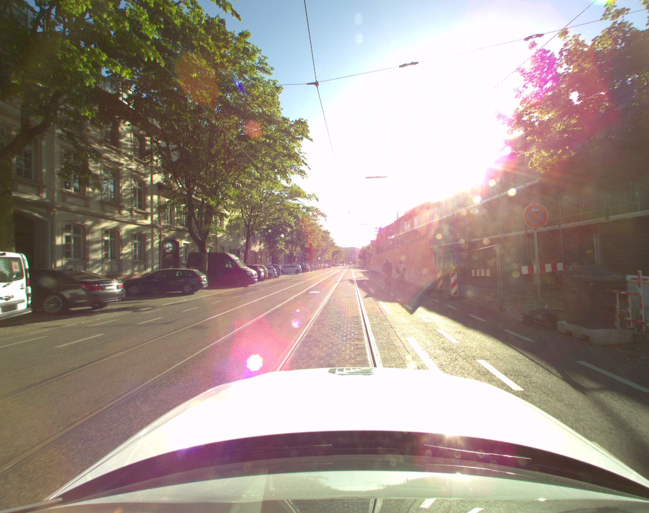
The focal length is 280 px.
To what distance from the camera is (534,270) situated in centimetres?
833

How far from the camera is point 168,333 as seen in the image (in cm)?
655

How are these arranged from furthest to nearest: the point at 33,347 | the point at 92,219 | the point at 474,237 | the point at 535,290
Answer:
the point at 474,237 > the point at 92,219 > the point at 535,290 > the point at 33,347

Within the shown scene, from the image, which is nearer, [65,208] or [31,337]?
[31,337]

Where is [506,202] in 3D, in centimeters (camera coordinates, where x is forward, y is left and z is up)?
(1975, -1365, 401)

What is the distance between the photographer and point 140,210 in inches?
806

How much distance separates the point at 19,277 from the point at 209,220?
12671mm

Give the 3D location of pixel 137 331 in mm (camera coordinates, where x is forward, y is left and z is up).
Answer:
(6766, 4268, -1725)

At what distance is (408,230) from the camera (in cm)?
4069

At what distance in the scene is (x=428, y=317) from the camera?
294 inches

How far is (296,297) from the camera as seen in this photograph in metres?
12.9

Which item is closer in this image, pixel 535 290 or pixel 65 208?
pixel 535 290

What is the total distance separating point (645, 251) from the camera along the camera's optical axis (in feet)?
27.0

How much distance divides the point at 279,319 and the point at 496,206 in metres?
20.7

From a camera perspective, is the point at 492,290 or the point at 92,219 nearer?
the point at 492,290

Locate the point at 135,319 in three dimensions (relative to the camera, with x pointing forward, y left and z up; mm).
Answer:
(8717, 5535, -1849)

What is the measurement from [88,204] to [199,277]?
7233 mm

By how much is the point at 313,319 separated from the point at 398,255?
2016 cm

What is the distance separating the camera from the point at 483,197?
21.0m

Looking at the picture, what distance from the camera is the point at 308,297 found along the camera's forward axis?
12.6 meters

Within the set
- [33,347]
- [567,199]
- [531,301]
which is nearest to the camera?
[33,347]

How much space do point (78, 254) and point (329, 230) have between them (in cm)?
5833

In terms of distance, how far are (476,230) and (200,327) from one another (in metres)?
24.2
